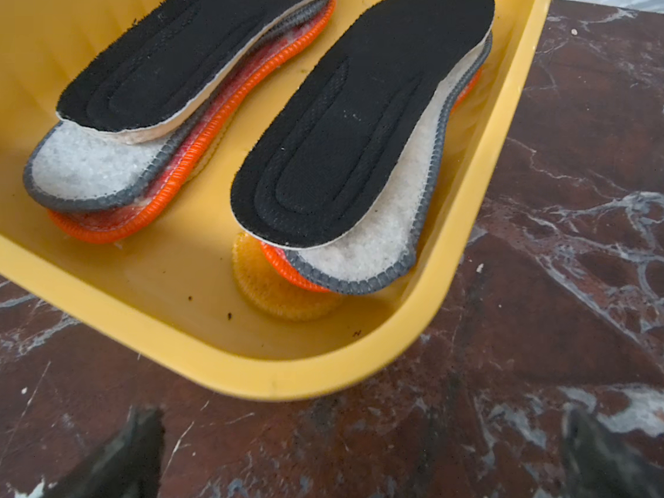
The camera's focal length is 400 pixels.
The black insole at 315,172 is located 10.6 cm from the end effector's fingertips.
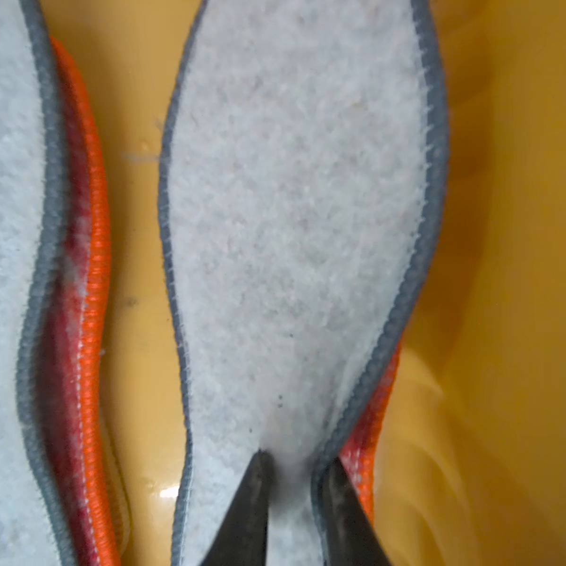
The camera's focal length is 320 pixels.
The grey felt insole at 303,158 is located 8.2 cm from the end effector's fingertips.
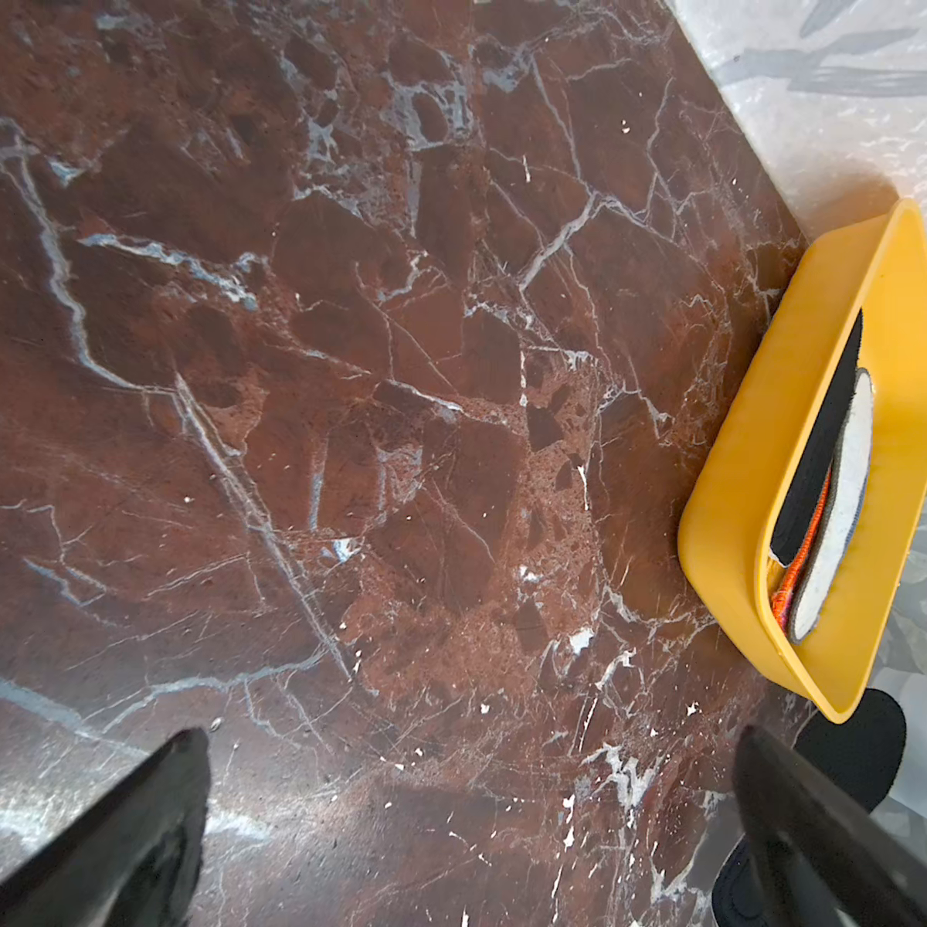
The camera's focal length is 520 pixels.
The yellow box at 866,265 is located 43.2 cm from the end effector's fingertips.
